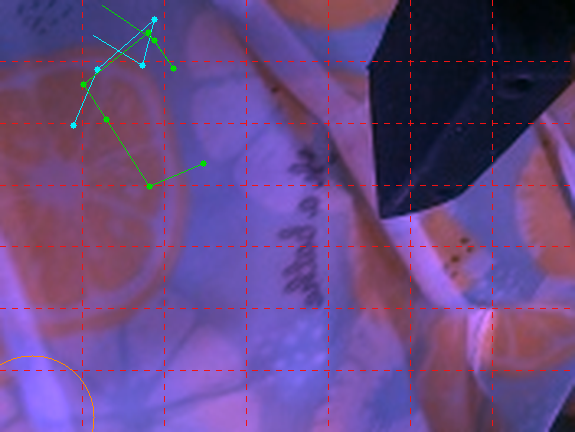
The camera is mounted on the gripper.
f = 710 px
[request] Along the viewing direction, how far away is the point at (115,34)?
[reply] 141 mm
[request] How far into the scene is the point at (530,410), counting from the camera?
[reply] 204 mm
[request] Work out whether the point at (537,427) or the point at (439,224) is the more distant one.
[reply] the point at (537,427)
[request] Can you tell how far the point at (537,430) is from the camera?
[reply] 203 mm
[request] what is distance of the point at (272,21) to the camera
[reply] 151 mm
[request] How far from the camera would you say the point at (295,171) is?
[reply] 154 mm
